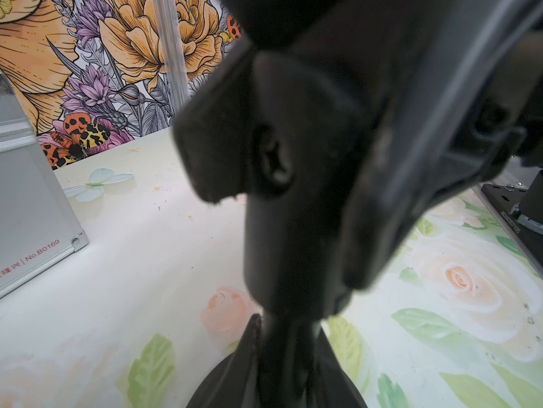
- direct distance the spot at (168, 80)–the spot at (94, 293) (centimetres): 63.9
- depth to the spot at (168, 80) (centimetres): 68.3
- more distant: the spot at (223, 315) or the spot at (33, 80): spot at (33, 80)
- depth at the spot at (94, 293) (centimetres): 22.0
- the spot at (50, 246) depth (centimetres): 23.7
